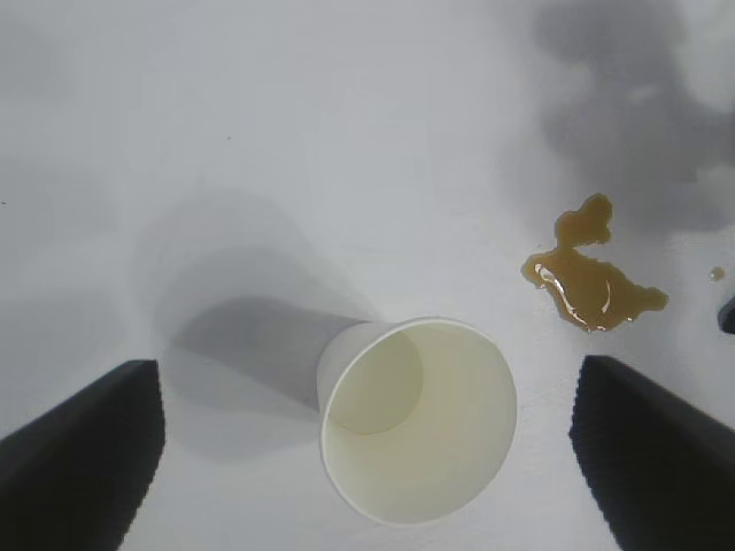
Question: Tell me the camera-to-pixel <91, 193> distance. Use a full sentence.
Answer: The camera is separated from pixel <91, 193> by 0.25 m.

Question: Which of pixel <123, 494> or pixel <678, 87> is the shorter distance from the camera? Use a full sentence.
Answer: Of pixel <123, 494> and pixel <678, 87>, the shallower in depth is pixel <123, 494>.

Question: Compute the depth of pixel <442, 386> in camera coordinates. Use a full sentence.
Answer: The range from the camera to pixel <442, 386> is 0.27 m.

